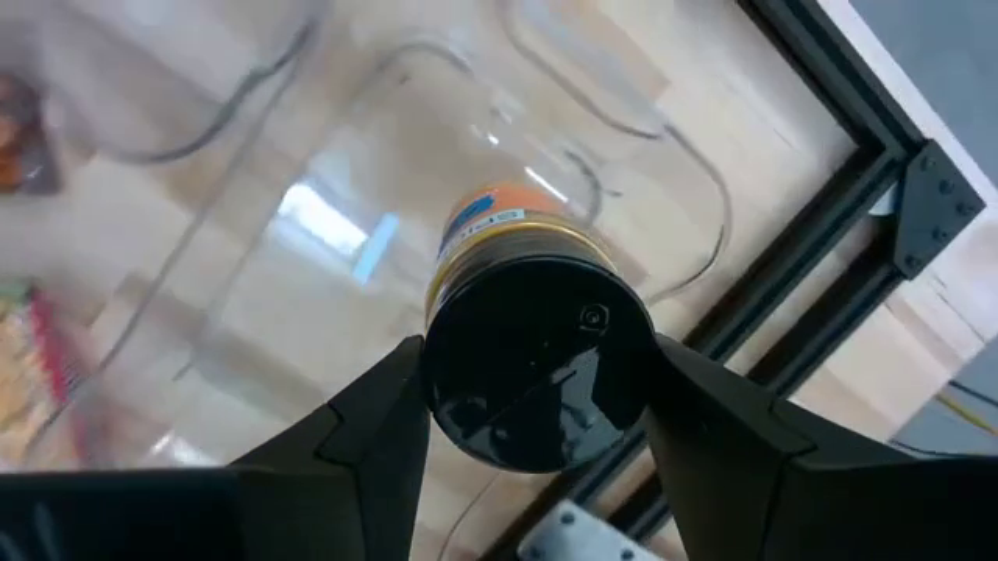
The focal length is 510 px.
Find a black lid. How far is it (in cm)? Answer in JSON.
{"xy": [541, 334], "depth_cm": 9.4}
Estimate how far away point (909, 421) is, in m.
0.376
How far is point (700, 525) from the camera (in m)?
0.085
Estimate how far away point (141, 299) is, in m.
0.274
